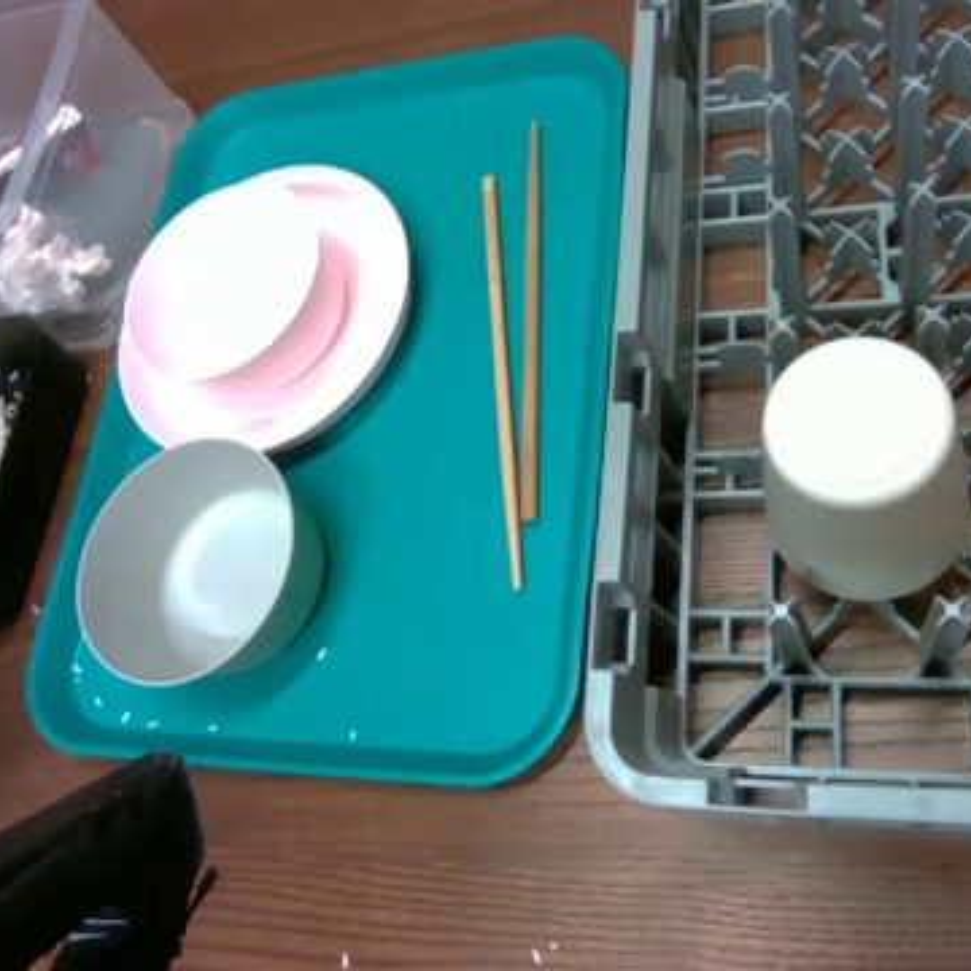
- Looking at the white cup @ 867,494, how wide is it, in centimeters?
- 5.9 cm.
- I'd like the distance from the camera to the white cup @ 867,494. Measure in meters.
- 0.251 m.
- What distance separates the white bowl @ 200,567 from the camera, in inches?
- 18.0 in.
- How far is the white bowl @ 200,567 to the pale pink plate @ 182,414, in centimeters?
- 9.0 cm.
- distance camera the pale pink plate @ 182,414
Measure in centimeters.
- 48.4 cm.
